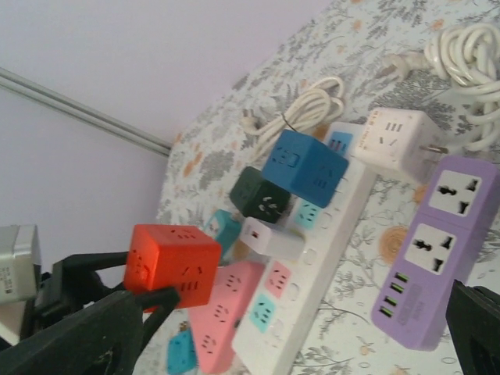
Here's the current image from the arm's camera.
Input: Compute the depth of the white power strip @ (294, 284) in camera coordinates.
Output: Depth: 36.3 centimetres.
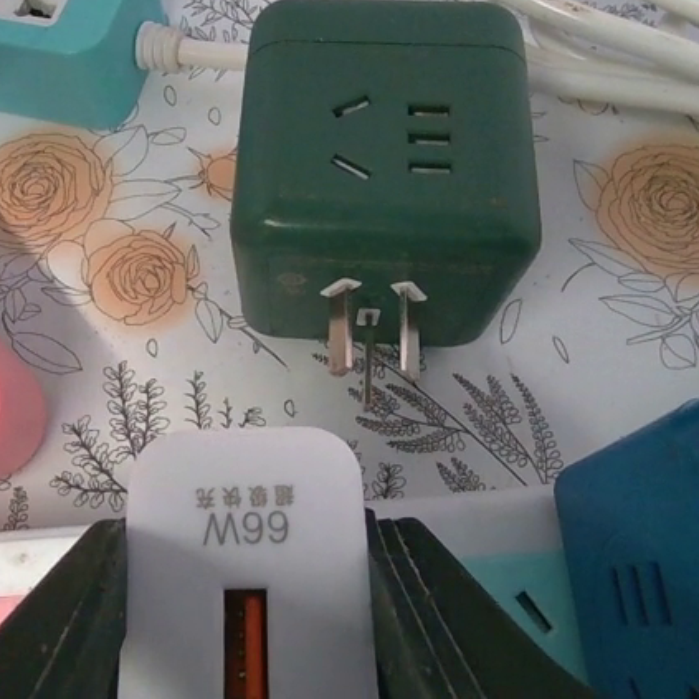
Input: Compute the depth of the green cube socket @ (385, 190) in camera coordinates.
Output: Depth: 12.6 centimetres.
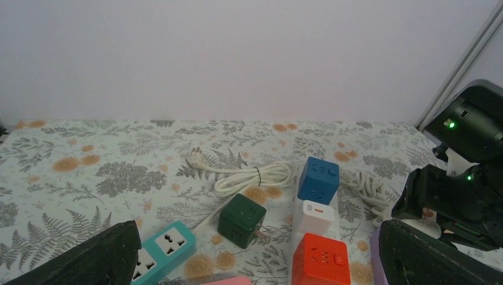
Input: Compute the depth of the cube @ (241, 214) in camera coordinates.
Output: Depth: 39.8 centimetres.
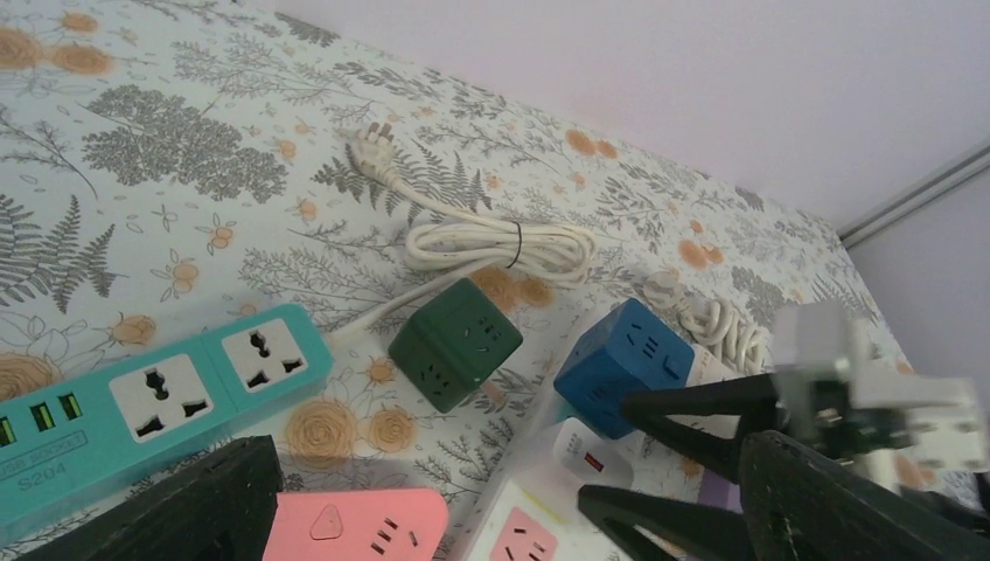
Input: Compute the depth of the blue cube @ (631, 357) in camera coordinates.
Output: Depth: 30.7 centimetres.
